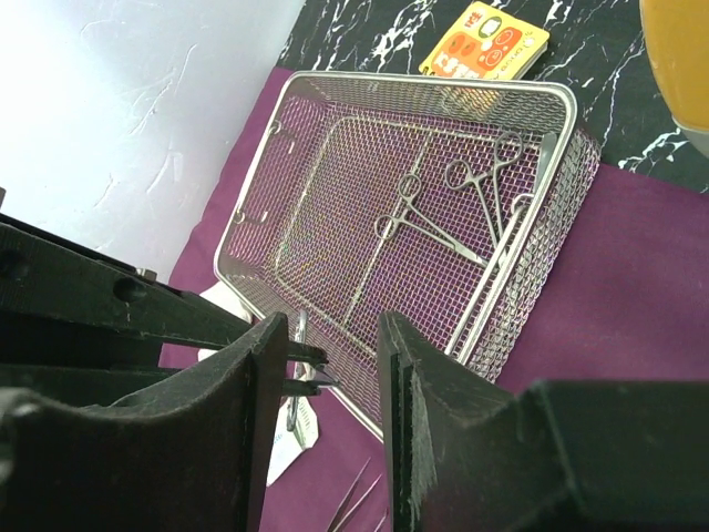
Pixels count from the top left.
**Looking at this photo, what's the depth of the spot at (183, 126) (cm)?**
68.2 centimeters

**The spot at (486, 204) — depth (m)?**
0.345 meters

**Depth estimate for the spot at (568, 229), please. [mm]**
293 millimeters

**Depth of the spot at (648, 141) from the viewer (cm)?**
27.9 centimeters

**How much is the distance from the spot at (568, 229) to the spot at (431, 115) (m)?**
0.181 meters

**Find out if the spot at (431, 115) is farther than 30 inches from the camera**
No

